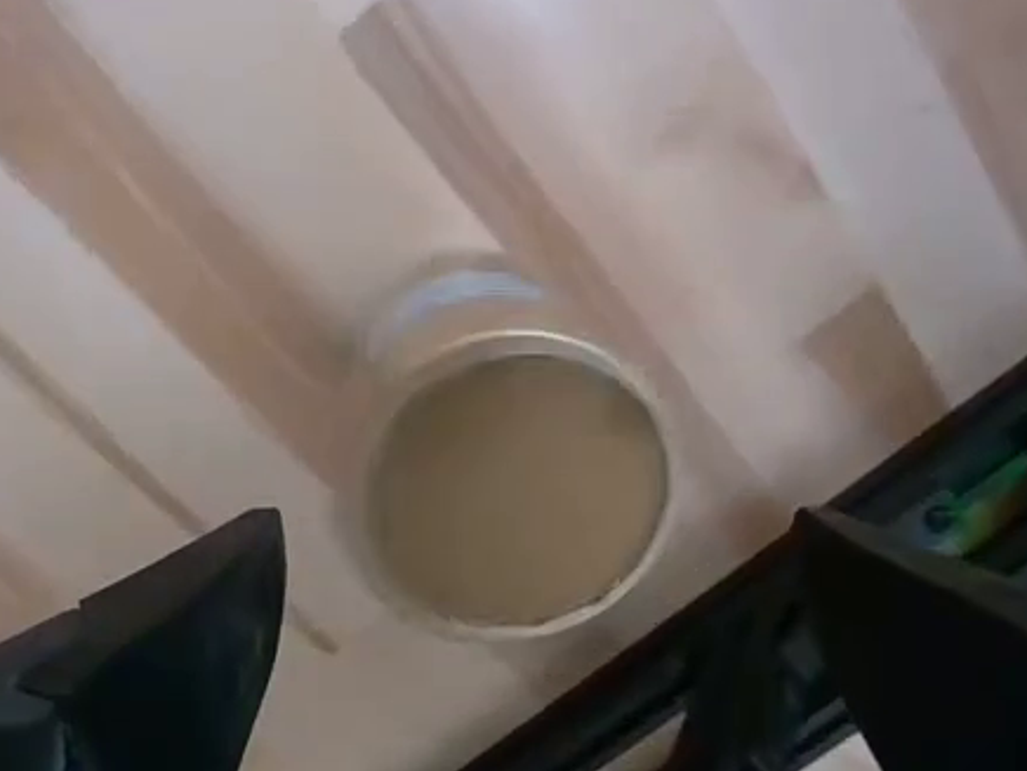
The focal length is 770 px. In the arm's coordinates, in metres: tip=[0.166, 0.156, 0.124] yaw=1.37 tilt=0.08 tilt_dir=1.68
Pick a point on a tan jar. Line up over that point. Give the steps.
Tan jar: at (517, 482)
Spot straight below the gripper: (531, 481)
Error right in the picture ≈ -0.003 m
Error up in the picture ≈ 0.000 m
Picture right, in the arm's axes = (cos(yaw), sin(yaw)) = (cos(1.37), sin(1.37)) = (0.199, 0.980)
Picture up, in the arm's axes = (-sin(yaw), cos(yaw)) = (-0.980, 0.199)
Move = error right × picture right + error up × picture up = -0.003 × (0.199, 0.980) + 0.000 × (-0.980, 0.199) = (-0.001, -0.003) m
Goal = tip + move = (0.166, 0.156) + (-0.001, -0.003) = (0.165, 0.153) m
Length of the move = √((-0.001)² + (-0.003)²) = 0.003 m
Already lined up (within 0.02 m)? 0.003 < 0.02, so yes
